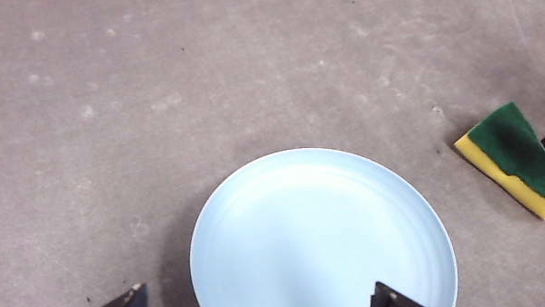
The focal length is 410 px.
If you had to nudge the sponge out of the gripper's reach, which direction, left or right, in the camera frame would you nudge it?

Right.

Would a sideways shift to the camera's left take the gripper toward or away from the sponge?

Away from.

